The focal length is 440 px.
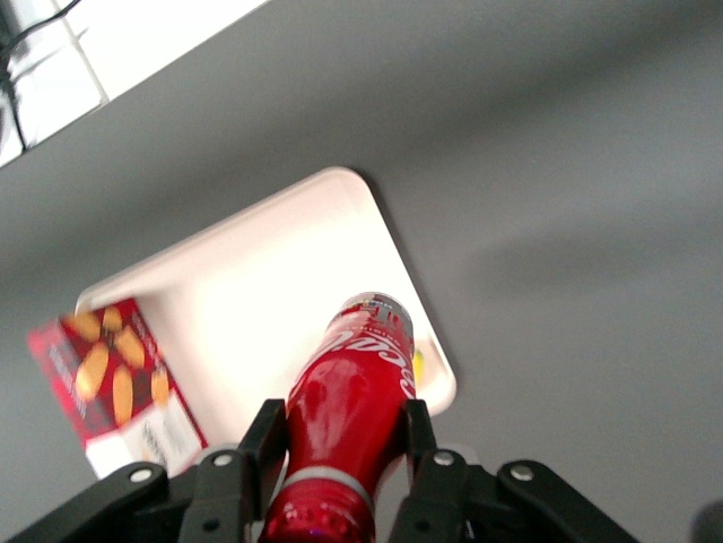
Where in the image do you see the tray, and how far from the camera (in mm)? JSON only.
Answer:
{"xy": [247, 294], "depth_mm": 448}

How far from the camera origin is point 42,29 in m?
0.433

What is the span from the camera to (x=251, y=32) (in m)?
0.403

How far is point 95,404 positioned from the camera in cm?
38.2

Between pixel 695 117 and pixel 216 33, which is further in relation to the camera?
pixel 216 33

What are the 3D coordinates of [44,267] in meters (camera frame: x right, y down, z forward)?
(-0.357, -0.005, 0.478)

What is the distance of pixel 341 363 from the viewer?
0.147 metres

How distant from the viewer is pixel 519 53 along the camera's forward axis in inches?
14.75

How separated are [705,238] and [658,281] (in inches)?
2.06

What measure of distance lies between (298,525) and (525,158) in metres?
0.368

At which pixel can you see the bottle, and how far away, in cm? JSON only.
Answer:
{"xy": [353, 413], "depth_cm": 12.9}

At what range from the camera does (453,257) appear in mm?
413

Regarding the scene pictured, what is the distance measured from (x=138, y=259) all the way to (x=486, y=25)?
40.9cm

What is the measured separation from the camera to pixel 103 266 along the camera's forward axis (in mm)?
468

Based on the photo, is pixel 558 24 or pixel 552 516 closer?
pixel 552 516

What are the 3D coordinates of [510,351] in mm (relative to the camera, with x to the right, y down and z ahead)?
(139, 77, 422)

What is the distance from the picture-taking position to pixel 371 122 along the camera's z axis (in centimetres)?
40.2

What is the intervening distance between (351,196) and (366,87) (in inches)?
3.91

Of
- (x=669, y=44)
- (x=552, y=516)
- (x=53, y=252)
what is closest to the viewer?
(x=552, y=516)
